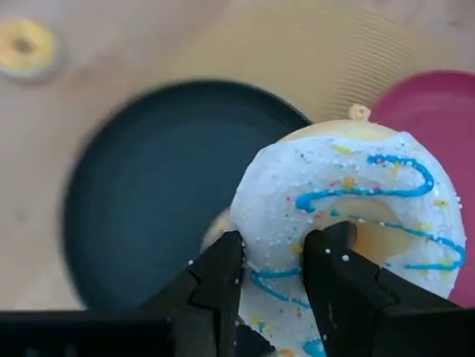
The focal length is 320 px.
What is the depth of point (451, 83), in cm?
27.4
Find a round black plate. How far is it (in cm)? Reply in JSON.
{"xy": [167, 158], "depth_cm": 23.5}
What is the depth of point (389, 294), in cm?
6.2
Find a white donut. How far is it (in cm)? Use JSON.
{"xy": [312, 175], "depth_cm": 9.3}
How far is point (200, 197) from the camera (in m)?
0.234
